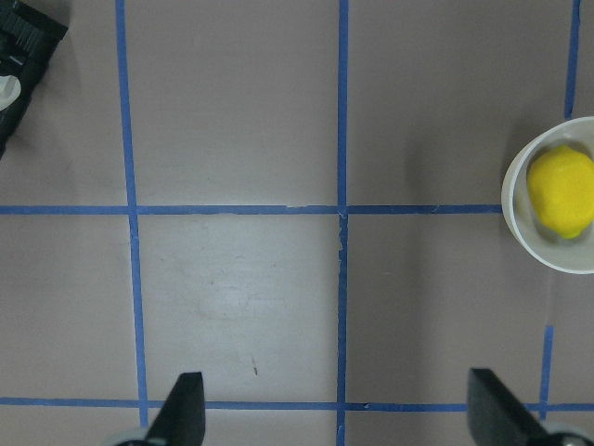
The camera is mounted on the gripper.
Where do I need to move, side to side and up and down, to be pointing at the yellow fruit at (x=561, y=174)? Roughly is fine.
Answer:
243 mm to the right; 77 mm up
What's the range from the camera to the yellow fruit at (x=561, y=174)? Roughly is fine.
Answer:
~422 mm
